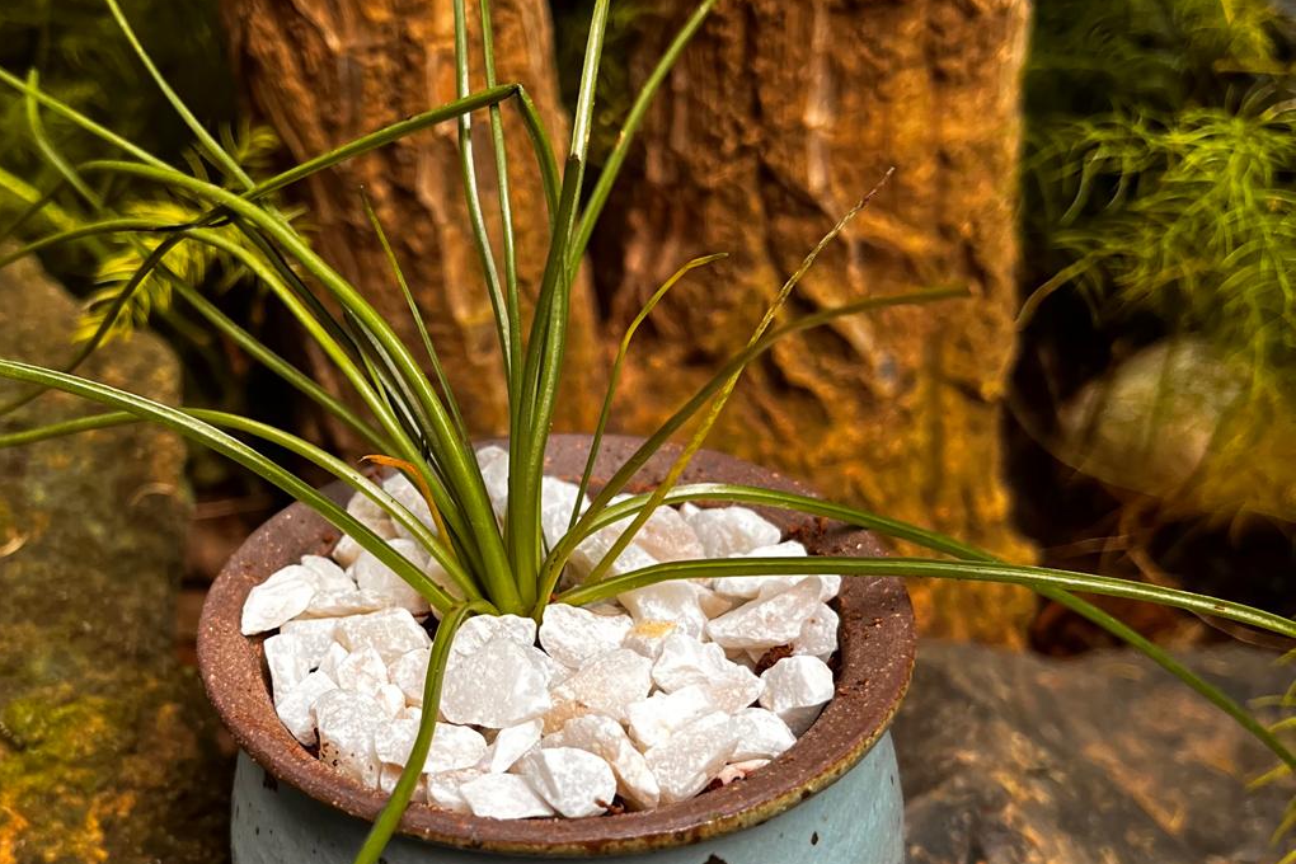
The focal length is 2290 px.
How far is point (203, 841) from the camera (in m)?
0.374
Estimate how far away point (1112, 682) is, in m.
0.465
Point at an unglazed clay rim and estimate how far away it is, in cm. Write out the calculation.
Pixel: (621, 831)
Edges: (207, 690), (910, 676)
Span in the image = √((910 - 207)² + (690 - 676)²) = 703 px
Actual span ≈ 9.0 cm
Distance = focal length · actual span / span in the image = 2290 · 9.0 / 703 = 29.3 cm
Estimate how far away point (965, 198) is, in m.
0.426
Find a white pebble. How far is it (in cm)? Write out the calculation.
Pixel: (768, 619)
Edges: (717, 642), (820, 595)
Span in the image = √((820 - 717)² + (642 - 595)²) = 113 px
Actual span ≈ 1.5 cm
Distance = focal length · actual span / span in the image = 2290 · 1.5 / 113 = 30.4 cm
